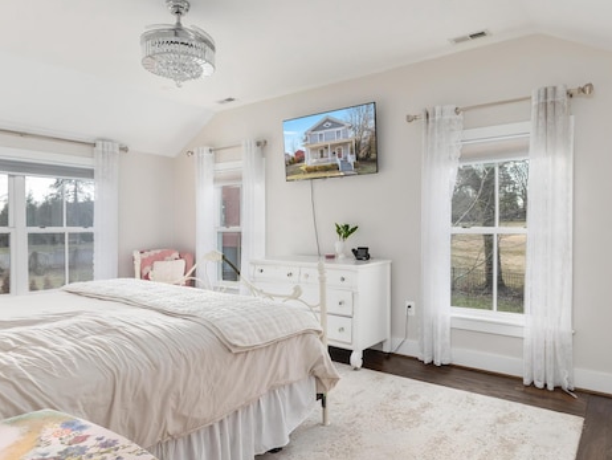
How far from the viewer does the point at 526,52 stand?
3339 mm

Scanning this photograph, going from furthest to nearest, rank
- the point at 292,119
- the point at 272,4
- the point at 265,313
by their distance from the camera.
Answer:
the point at 292,119 → the point at 272,4 → the point at 265,313

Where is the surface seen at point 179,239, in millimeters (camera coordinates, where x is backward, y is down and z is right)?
(-5919, 124, -1686)

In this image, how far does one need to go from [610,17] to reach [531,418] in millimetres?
2397

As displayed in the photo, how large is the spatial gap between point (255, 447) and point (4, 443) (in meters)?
1.35

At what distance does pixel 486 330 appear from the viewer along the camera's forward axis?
3.54 metres

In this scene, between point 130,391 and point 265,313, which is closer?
point 130,391

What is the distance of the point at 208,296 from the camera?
2514 mm

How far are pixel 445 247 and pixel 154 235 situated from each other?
12.3 feet

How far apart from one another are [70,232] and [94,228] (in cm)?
26

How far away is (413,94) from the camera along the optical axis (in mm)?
3891

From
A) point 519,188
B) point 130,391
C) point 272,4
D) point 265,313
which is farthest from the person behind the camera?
point 519,188

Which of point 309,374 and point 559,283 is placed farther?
point 559,283

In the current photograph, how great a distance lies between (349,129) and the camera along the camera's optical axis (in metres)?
4.15

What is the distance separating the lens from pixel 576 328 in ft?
10.3

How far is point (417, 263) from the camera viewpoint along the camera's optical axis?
12.7ft

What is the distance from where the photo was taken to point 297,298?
2668 mm

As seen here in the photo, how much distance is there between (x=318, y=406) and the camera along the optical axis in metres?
2.77

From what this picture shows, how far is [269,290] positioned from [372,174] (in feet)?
4.70

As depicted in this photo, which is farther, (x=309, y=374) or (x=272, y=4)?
(x=272, y=4)

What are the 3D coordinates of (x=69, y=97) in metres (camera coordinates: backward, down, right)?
(-4.37, -1.30, -2.32)

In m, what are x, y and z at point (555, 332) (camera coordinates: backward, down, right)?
(-3.13, 0.72, 1.77)

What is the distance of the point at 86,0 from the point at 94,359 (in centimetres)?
234
